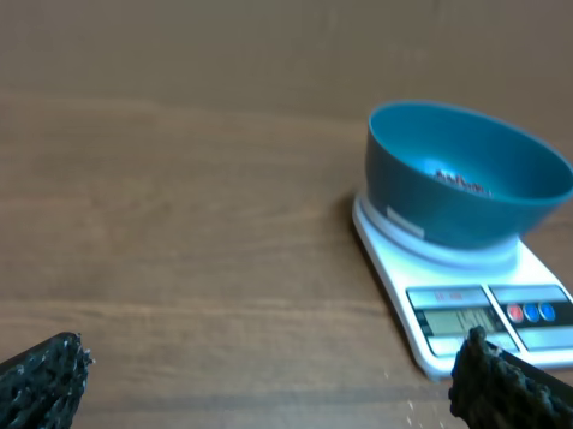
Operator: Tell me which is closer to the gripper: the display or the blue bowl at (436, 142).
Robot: the display
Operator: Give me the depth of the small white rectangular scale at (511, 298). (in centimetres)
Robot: 30.3 centimeters
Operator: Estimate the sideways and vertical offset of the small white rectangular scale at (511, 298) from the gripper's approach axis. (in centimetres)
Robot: 18.3 centimeters to the right, 11.8 centimeters down
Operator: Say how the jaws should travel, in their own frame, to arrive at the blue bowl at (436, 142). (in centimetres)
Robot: 16.4 centimeters to the right, 3.5 centimeters down, 32.2 centimeters forward
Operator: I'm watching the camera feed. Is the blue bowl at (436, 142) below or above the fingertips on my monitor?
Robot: above
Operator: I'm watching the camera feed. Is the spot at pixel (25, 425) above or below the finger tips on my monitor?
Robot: below
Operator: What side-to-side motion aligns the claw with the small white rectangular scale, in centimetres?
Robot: 18.3 centimeters to the right
